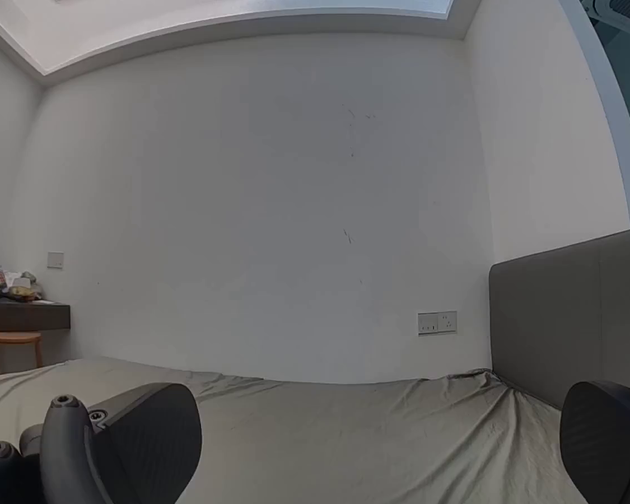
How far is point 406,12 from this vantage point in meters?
1.39

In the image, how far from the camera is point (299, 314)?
4.564 ft

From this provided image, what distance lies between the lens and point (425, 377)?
128.3 centimetres

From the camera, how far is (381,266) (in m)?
1.38

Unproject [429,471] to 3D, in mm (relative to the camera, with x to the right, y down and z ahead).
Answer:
(218, 481, 551)

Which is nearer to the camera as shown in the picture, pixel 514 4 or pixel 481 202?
pixel 514 4

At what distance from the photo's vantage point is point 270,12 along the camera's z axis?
1.49 meters

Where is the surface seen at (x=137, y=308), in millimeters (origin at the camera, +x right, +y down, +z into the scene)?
(-924, 296, 1493)

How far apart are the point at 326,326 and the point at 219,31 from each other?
177.8 centimetres

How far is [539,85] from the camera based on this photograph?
0.82 meters

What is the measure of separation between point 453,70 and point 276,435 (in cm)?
188.3

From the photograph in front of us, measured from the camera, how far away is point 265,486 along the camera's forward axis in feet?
1.80

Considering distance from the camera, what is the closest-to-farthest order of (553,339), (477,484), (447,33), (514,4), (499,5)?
(477,484), (553,339), (514,4), (499,5), (447,33)

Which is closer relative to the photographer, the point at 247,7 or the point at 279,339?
the point at 279,339

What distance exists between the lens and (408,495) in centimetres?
48.0

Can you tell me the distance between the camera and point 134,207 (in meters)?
1.57

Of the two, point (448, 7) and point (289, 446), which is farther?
point (448, 7)

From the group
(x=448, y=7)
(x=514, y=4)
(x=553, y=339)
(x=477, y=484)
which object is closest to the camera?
(x=477, y=484)

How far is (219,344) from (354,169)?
102.9cm

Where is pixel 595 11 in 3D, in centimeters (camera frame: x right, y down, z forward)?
(247.0, -226.0, 151.7)

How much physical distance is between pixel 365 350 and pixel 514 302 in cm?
65.7

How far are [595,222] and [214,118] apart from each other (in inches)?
68.45

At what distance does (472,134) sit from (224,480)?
1700 mm
